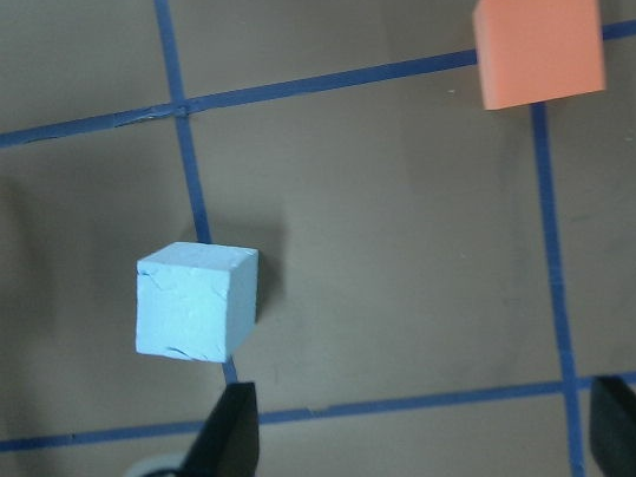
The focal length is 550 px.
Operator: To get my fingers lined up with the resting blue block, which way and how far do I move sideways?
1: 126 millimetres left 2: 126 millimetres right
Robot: 1: 126 millimetres left
